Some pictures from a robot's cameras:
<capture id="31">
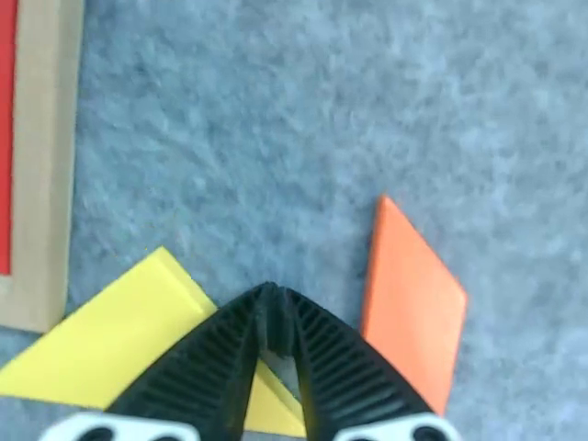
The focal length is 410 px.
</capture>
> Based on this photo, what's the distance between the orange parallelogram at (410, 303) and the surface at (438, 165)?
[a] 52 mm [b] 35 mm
[b] 35 mm
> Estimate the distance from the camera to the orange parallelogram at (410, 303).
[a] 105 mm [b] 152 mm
[a] 105 mm
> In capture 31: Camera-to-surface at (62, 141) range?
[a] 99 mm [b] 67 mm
[a] 99 mm
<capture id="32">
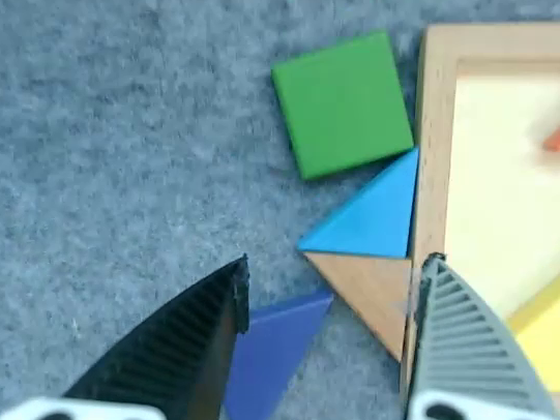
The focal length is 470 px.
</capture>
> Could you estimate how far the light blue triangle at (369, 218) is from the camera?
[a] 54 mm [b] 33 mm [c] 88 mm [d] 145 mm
[d] 145 mm
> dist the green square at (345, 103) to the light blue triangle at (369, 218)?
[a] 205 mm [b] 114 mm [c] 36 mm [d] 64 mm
[c] 36 mm
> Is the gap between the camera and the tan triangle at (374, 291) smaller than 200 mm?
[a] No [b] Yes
[b] Yes
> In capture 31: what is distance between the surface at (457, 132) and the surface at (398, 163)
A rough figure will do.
16 mm.
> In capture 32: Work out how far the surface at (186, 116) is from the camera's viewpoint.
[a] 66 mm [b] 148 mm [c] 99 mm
[b] 148 mm
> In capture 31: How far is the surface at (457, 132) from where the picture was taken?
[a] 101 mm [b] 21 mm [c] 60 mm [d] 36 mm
[a] 101 mm
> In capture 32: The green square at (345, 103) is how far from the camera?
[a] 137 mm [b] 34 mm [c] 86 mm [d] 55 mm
[a] 137 mm
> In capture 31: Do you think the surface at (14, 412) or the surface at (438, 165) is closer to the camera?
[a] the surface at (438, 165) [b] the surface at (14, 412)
[a] the surface at (438, 165)
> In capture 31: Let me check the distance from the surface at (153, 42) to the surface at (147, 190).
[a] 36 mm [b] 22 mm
[a] 36 mm
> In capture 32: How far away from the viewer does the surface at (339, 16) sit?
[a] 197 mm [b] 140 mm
[b] 140 mm
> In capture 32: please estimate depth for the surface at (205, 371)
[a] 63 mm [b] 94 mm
[b] 94 mm
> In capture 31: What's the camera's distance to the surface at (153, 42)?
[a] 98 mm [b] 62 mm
[a] 98 mm
